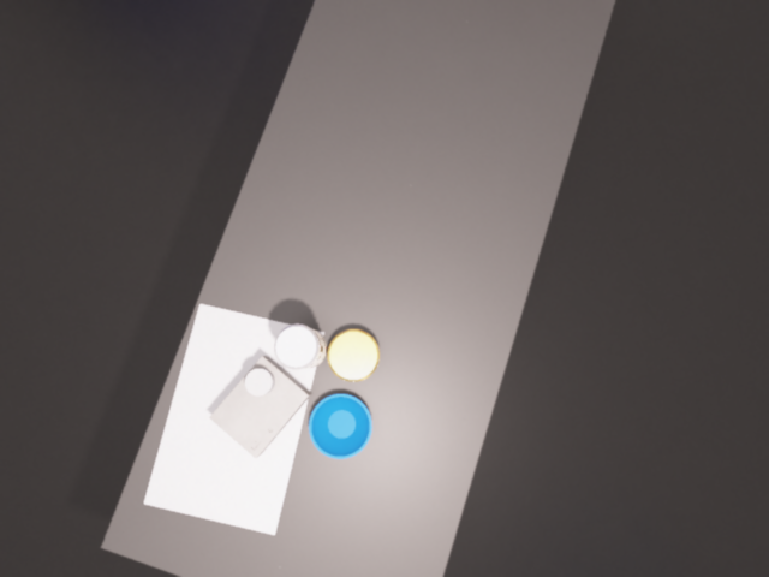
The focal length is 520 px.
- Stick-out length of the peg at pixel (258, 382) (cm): 2.5cm
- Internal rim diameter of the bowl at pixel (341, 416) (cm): 9.2cm
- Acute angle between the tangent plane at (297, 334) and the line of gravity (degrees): 90 deg
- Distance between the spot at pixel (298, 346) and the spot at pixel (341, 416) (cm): 17.2cm
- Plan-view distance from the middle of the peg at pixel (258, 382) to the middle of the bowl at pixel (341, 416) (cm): 14.1cm
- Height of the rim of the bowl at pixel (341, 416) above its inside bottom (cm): 2.9cm
